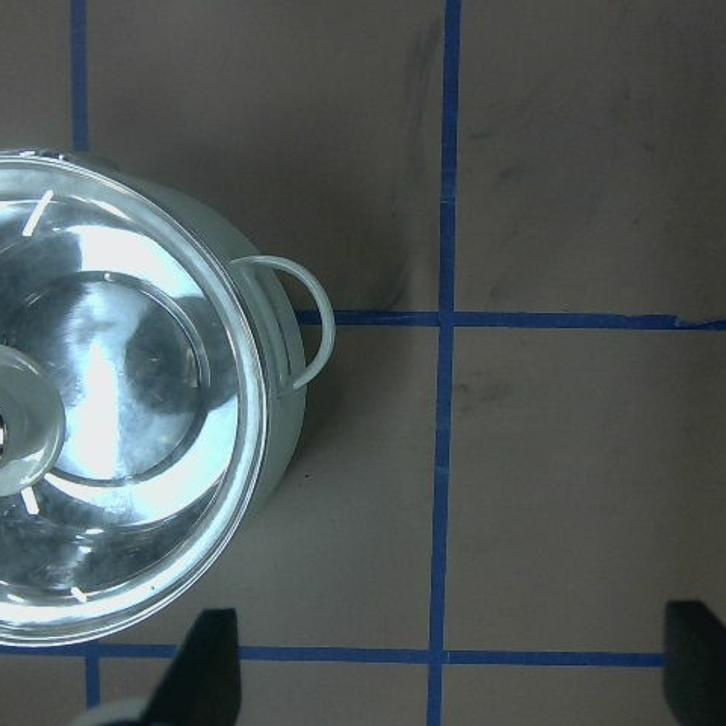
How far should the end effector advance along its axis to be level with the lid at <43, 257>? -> About 9.8 inches.
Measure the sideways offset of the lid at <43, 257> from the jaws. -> Left by 8.4 inches.
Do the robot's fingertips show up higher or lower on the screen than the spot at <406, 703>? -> Higher.
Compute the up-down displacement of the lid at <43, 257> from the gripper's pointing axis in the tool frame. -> Up by 3.8 inches.
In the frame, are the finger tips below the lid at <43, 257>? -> Yes.
